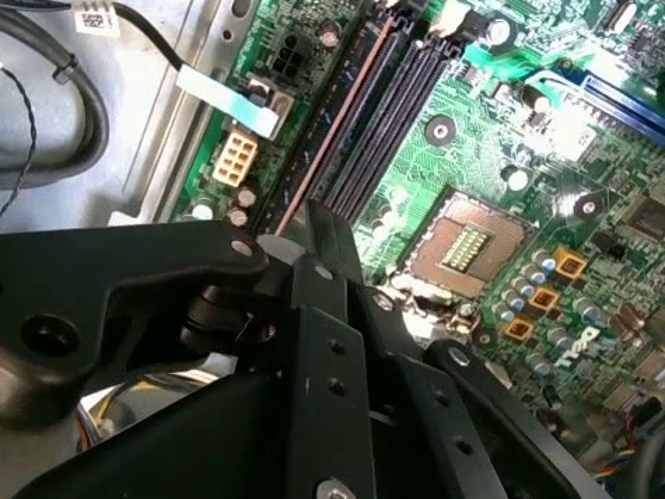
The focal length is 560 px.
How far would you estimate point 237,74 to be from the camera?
19.5 centimetres

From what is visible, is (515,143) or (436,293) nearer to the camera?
(515,143)

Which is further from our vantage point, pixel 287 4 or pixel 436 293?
pixel 436 293

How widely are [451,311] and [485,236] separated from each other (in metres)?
0.039

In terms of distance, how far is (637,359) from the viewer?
281 millimetres

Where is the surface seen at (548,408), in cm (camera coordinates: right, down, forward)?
(11.2, 8.3, 29.5)

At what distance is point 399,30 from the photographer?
0.180 meters

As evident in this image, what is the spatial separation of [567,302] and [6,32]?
25.1cm

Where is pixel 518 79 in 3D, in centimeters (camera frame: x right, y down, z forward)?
(6.8, -6.3, 20.7)

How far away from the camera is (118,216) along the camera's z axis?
0.219 meters

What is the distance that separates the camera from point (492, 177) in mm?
226

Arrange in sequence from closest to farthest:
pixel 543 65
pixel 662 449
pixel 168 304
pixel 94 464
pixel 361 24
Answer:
pixel 94 464 → pixel 168 304 → pixel 361 24 → pixel 543 65 → pixel 662 449

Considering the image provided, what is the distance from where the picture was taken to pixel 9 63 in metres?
0.194

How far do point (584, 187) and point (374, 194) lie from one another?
8.7 cm

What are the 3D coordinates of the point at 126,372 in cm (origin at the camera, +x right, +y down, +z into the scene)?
(-3.6, 2.1, 9.5)

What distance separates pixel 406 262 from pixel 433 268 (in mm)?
12

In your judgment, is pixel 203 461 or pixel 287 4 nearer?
pixel 203 461

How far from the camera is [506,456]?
101 millimetres

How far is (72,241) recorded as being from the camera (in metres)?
0.084

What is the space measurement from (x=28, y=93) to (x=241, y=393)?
6.90 inches

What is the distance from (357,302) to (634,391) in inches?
8.89

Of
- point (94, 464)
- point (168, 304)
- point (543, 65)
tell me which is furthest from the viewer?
point (543, 65)

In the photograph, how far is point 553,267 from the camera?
242mm
